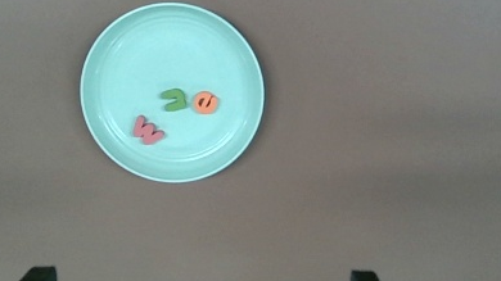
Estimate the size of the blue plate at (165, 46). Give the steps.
Real span ≈ 19.9 cm
Edge pixels: (80, 92), (263, 92)
Span in the image = 263 - 80 = 183 px
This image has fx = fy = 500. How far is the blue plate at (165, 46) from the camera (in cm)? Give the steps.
Distance from the camera = focal length × real span / span in the image = 500 × 19.9 / 183 = 54.4 cm
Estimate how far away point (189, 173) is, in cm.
56.3
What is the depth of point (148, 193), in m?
0.59
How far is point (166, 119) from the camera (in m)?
0.56
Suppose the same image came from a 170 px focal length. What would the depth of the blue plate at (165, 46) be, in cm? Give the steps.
Distance from the camera = focal length × real span / span in the image = 170 × 19.9 / 183 = 18.5 cm
